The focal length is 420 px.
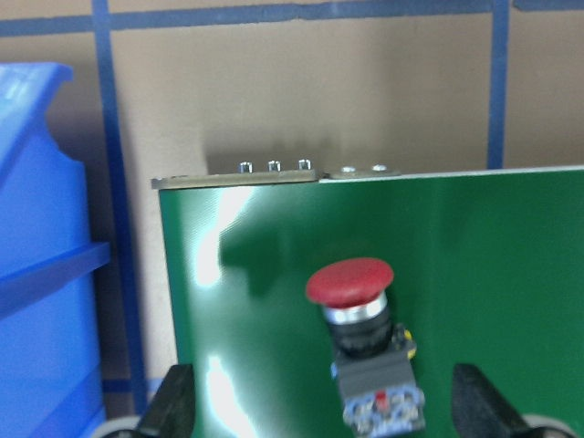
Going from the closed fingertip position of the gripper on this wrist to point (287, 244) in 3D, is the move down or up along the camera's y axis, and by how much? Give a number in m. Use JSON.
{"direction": "up", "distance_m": 0.046}

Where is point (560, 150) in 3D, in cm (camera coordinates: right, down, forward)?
(16.5, -4.4, 26.2)

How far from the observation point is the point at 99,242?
0.902 feet

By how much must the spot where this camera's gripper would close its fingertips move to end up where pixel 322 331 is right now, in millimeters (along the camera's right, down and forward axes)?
(2, -2, 52)

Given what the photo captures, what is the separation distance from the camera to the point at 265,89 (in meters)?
0.262

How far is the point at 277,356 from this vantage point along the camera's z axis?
215mm

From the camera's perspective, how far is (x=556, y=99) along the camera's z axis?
258mm

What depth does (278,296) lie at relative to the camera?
0.690ft

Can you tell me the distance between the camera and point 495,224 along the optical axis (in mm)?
201

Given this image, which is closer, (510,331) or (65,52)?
(510,331)

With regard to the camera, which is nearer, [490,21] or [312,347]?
[312,347]

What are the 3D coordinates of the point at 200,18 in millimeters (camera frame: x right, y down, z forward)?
(-57, -122, 256)

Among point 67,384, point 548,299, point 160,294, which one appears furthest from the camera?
point 160,294

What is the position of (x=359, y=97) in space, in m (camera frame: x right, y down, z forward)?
(0.040, -0.076, 0.261)

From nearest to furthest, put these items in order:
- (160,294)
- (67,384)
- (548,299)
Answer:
(548,299), (67,384), (160,294)

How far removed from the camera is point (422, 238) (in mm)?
203

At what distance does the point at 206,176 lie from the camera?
20.1cm

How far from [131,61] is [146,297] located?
152mm

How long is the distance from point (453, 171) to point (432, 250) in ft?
0.274

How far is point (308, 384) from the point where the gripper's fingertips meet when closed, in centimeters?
6.2

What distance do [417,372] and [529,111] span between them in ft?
0.564

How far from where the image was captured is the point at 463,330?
210 mm

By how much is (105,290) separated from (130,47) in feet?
0.518

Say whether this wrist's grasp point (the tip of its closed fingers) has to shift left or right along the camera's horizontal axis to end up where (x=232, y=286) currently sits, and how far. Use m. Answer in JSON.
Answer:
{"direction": "left", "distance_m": 0.043}

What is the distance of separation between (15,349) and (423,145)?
247 millimetres

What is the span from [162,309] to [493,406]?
22.3cm

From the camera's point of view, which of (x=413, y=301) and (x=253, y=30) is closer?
(x=413, y=301)
